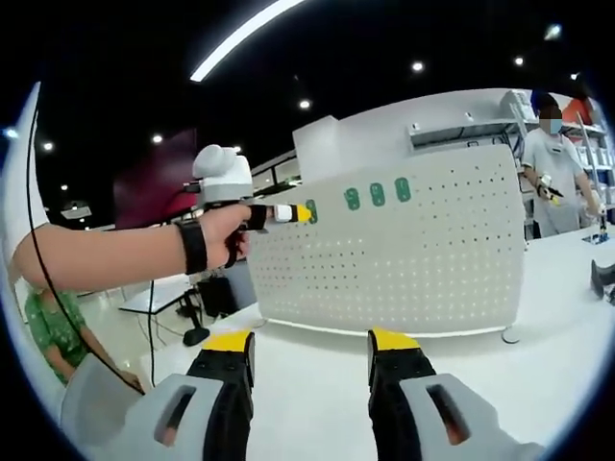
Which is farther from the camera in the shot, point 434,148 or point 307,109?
point 307,109

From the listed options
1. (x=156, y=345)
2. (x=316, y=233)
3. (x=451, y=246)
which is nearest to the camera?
(x=451, y=246)

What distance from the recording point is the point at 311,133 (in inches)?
110.77

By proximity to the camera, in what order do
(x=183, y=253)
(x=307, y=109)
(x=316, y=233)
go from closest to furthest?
(x=183, y=253)
(x=316, y=233)
(x=307, y=109)

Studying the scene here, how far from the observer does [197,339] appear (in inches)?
19.17

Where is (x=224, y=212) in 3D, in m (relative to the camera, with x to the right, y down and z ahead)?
(-0.099, -0.029, 0.217)

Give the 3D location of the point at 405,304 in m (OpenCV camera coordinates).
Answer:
(0.196, 0.140, 0.374)

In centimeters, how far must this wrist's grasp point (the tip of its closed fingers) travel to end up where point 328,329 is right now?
41.1

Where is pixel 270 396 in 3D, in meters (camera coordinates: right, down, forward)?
(-0.072, 0.284, 0.277)

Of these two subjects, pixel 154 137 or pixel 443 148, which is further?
pixel 154 137

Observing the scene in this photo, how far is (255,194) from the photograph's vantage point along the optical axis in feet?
14.850

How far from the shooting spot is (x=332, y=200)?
428 mm

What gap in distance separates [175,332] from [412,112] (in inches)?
171.69

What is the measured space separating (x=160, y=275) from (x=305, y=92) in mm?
3268

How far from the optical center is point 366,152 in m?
2.627

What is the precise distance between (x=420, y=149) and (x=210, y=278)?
3.380 metres

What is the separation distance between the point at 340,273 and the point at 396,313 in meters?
0.155

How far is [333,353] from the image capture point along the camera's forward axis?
15.34 inches

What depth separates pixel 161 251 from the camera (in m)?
0.162

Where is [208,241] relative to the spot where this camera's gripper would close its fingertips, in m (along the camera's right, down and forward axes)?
(-0.118, -0.051, 0.064)

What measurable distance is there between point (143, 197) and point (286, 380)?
0.903 meters

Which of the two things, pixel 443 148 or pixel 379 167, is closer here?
pixel 379 167

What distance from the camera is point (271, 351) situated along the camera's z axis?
0.430 meters

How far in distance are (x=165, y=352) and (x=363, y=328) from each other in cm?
56.8

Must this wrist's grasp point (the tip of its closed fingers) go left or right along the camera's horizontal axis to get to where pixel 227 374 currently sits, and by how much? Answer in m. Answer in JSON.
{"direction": "left", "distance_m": 0.042}

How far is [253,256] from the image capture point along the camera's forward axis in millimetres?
597

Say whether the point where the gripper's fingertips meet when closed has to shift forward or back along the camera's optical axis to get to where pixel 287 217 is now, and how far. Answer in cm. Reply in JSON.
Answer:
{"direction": "forward", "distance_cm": 15.6}
